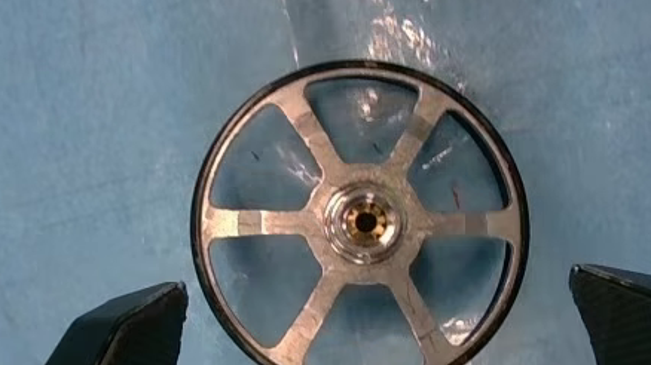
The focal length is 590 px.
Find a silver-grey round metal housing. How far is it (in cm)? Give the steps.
Location: (363, 221)
Edge pixels: (192, 229), (528, 229)
Size in the image = 528 - 192 = 336 px
True size ~ 8.4 cm
Depth = focal length * true size / size in the image = 590 * 8.4 / 336 = 14.8 cm
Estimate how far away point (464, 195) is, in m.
0.157
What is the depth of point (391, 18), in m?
0.157
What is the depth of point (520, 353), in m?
0.164
